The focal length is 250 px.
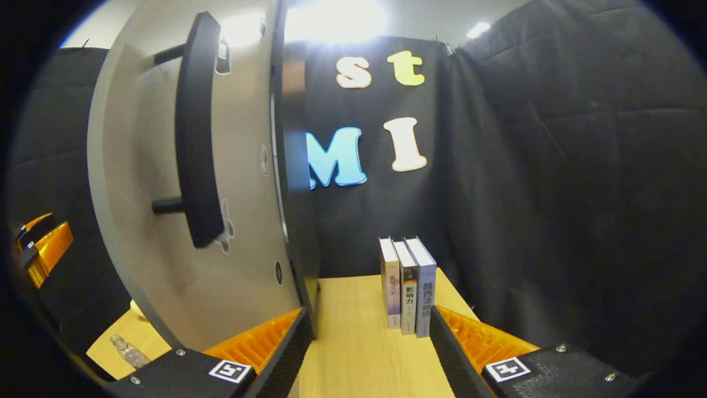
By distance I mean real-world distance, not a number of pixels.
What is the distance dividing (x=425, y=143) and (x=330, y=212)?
1.844 ft

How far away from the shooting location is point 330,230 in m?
1.011

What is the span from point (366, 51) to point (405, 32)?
366mm

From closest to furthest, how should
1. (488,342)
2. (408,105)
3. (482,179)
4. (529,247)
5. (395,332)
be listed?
(488,342)
(395,332)
(529,247)
(482,179)
(408,105)

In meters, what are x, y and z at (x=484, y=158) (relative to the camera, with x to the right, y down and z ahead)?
(0.533, -0.191, 0.882)

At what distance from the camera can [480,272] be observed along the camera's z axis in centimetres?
85.2

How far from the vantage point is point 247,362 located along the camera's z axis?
2.97 inches

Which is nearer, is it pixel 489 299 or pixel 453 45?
pixel 489 299

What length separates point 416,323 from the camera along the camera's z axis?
0.470m

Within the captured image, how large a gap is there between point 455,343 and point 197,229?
128 mm

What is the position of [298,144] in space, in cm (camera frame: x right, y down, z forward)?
(-12.6, -14.1, 53.7)

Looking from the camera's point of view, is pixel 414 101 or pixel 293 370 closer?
pixel 293 370

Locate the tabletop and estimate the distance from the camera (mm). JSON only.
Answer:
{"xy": [362, 372], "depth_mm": 379}

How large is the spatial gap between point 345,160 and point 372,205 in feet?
0.816

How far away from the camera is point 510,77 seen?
2.343 ft

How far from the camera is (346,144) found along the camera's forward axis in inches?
41.97

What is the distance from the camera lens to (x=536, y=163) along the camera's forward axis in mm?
658

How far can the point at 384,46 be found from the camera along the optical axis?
1.141m
